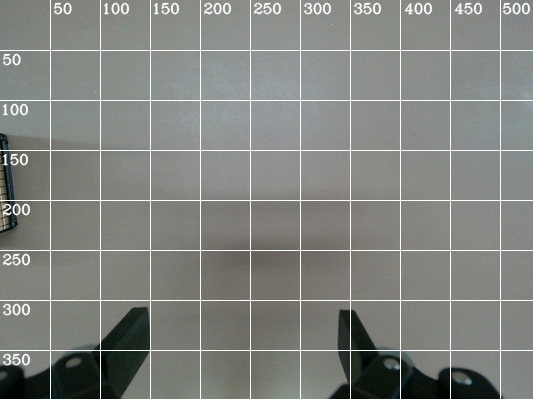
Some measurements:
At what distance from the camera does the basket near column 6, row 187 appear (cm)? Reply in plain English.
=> Somewhere near 52.7cm.
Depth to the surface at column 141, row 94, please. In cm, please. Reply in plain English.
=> Maybe 51.6cm.
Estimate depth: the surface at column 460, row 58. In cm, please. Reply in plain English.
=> It's roughly 51.8cm from the lens.
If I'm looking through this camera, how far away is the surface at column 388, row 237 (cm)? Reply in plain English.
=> Maybe 56.9cm.
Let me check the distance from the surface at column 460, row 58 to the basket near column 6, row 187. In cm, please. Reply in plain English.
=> ~77.2cm
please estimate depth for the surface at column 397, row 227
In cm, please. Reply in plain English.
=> 56.6cm from the camera.
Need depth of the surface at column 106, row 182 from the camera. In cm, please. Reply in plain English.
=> Around 54.0cm.
